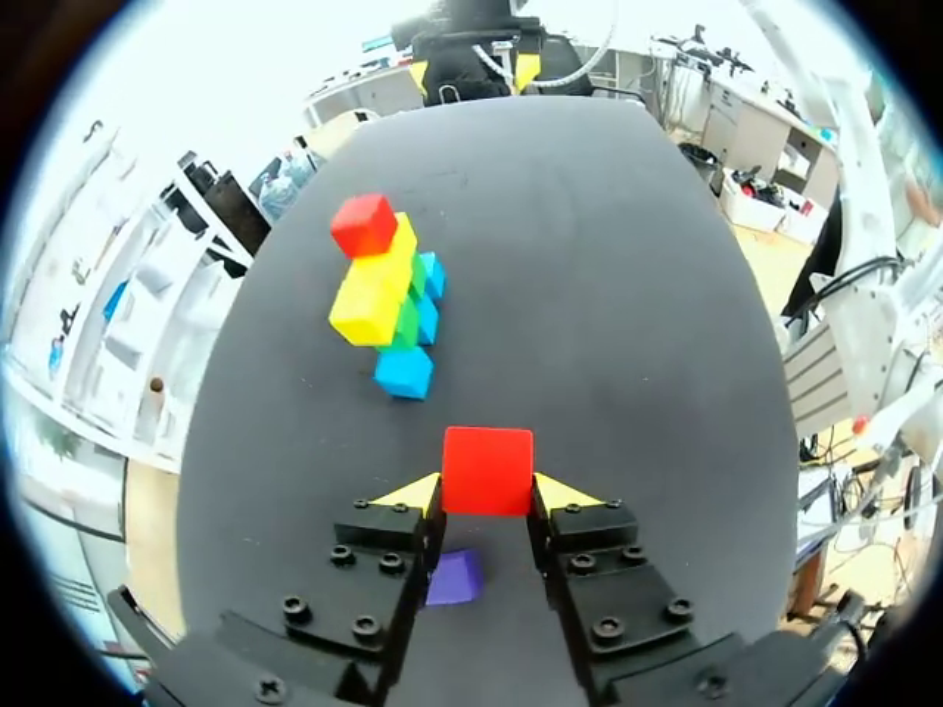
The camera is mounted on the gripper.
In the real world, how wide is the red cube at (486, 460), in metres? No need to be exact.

Probably around 0.03 m.

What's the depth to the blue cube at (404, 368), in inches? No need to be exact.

Roughly 8 in from the viewpoint.

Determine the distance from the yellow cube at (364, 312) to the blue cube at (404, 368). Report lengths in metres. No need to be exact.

I'd say 0.06 m.

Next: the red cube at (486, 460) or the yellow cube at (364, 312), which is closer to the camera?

The red cube is the nearer one.

